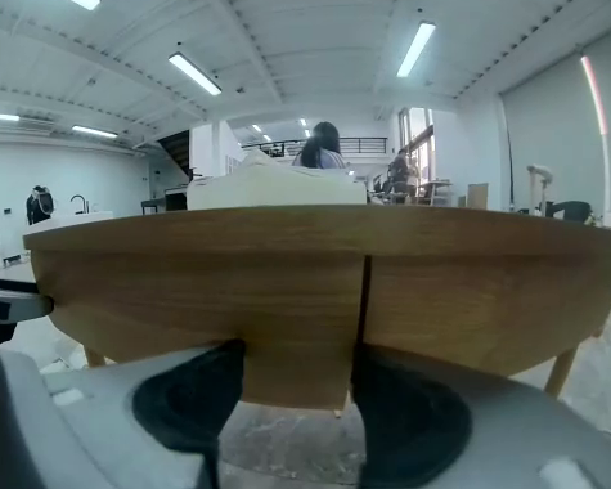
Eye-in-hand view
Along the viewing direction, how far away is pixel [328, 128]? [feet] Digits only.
4.3
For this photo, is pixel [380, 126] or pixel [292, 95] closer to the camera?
pixel [292, 95]
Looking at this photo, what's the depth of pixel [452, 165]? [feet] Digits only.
12.4
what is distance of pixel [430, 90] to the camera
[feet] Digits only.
9.8
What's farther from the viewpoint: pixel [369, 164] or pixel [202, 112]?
pixel [369, 164]
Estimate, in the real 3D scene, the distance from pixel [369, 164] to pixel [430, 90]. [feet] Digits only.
10.0
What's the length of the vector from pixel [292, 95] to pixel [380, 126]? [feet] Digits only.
11.4
